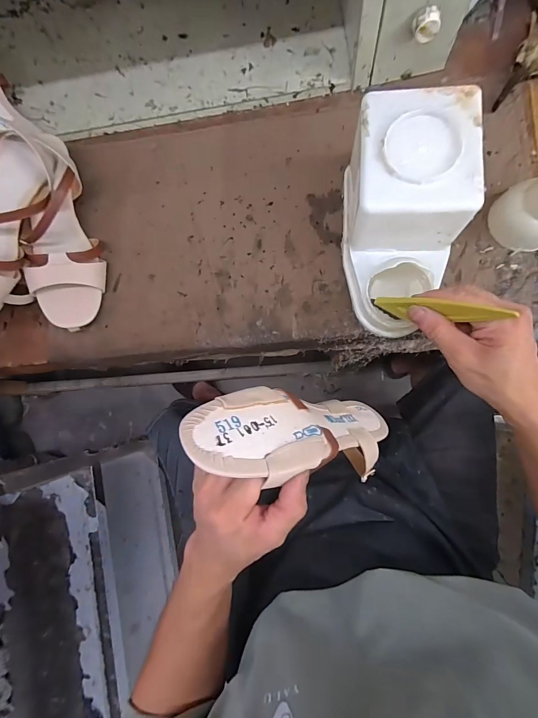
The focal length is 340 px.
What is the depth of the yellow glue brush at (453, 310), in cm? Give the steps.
Opposite edges: (374, 305), (519, 314)
Actual size across the view ~ 12.7 cm
Size in pixels = sqrt((519 - 374)**2 + (314 - 305)**2) = 145 px
Distance = focal length * actual size / size in pixels = 340 * 12.7 / 145 = 29.8 cm
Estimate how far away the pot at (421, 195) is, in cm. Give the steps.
Opposite edges: (402, 89), (402, 337)
Actual size across the view ~ 24.5 cm
Size in pixels = 337 - 89 = 248 px
Distance = focal length * actual size / size in pixels = 340 * 24.5 / 248 = 33.6 cm
